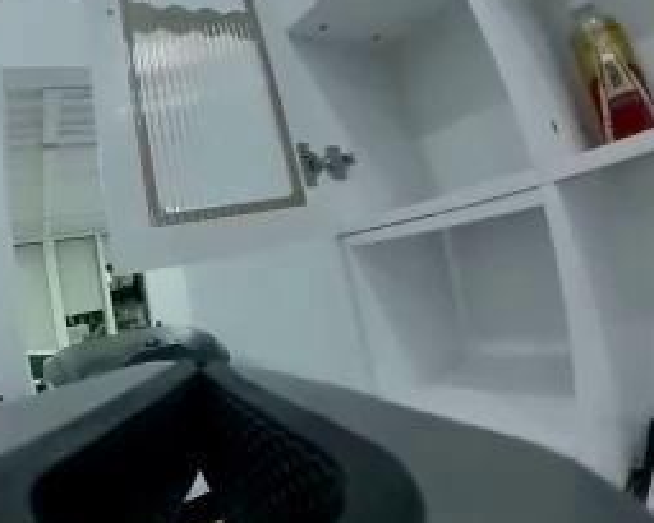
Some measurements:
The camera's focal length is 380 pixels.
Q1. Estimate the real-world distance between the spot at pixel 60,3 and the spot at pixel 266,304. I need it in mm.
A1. ~1862 millimeters.

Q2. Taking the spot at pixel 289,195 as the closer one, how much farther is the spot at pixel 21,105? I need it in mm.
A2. ~1238 millimeters.

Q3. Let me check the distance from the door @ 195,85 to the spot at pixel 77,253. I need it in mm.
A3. ~5140 millimeters.

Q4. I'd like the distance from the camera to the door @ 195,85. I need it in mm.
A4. ~425 millimeters.

